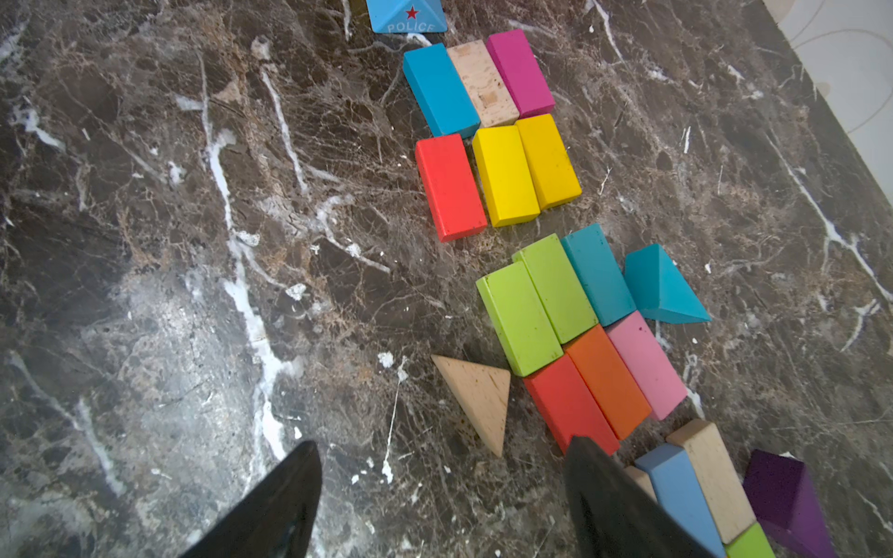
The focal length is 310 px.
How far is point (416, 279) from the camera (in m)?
0.196
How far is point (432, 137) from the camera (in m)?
0.217
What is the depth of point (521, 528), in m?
0.182
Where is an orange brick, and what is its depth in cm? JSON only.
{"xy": [609, 380], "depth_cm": 19.3}
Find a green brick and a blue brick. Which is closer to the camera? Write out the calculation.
Green brick: pixel (525, 334), depth ~ 18.8 cm
Blue brick: pixel (432, 76), depth ~ 20.9 cm
Comparison: 18.8 < 20.9
Closer: green brick
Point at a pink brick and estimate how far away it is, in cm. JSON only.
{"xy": [630, 335], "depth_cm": 20.2}
